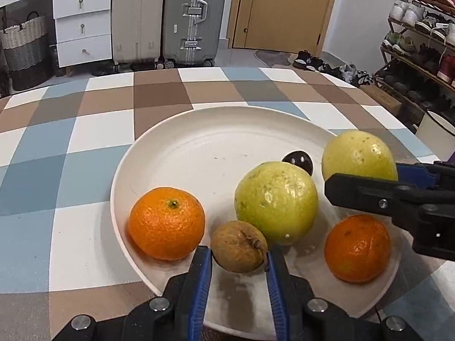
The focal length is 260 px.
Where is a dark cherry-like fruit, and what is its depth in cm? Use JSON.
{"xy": [296, 155], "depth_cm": 22.4}
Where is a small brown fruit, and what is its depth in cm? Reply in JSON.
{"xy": [237, 243], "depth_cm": 11.8}
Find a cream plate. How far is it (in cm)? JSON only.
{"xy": [202, 153], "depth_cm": 24.1}
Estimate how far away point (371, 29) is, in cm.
186.5
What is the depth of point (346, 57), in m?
2.278
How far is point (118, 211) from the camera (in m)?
0.160
